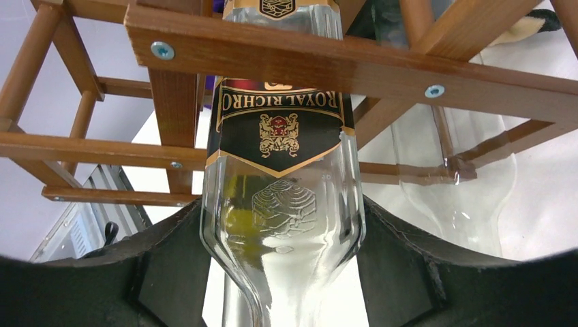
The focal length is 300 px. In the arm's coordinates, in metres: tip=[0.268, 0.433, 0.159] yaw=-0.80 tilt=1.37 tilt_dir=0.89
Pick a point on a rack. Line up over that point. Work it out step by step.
Rack: at (358, 67)
Going straight down, the gripper lands at: (284, 197)
Offset right in the image ≈ 0.054 m
Offset up in the image ≈ 0.028 m
Image right, in the arm's axes = (cos(yaw), sin(yaw)) = (cos(-0.80), sin(-0.80)) = (0.697, -0.717)
Image up, in the arm's axes = (-sin(yaw), cos(yaw)) = (0.717, 0.697)
Move = offset right × image right + offset up × image up = 0.054 × (0.697, -0.717) + 0.028 × (0.717, 0.697) = (0.058, -0.019) m
Goal = tip + move = (0.268, 0.433) + (0.058, -0.019) = (0.326, 0.414) m
Length of the move = √(0.058² + (-0.019)²) = 0.061 m
Lined up before moving (within 0.02 m)? 0.061 ≥ 0.02, so no
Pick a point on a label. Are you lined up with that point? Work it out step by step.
Label: at (279, 122)
Going straight down, the gripper lands at: (284, 197)
Offset right in the image ≈ 0.019 m
Offset up in the image ≈ 0.017 m
Image right, in the arm's axes = (cos(yaw), sin(yaw)) = (cos(-0.80), sin(-0.80)) = (0.697, -0.717)
Image up, in the arm's axes = (-sin(yaw), cos(yaw)) = (0.717, 0.697)
Move = offset right × image right + offset up × image up = 0.019 × (0.697, -0.717) + 0.017 × (0.717, 0.697) = (0.025, -0.002) m
Goal = tip + move = (0.268, 0.433) + (0.025, -0.002) = (0.293, 0.431) m
Length of the move = √(0.025² + (-0.002)²) = 0.025 m
Lined up (within 0.02 m)? 0.025 ≥ 0.02, so no
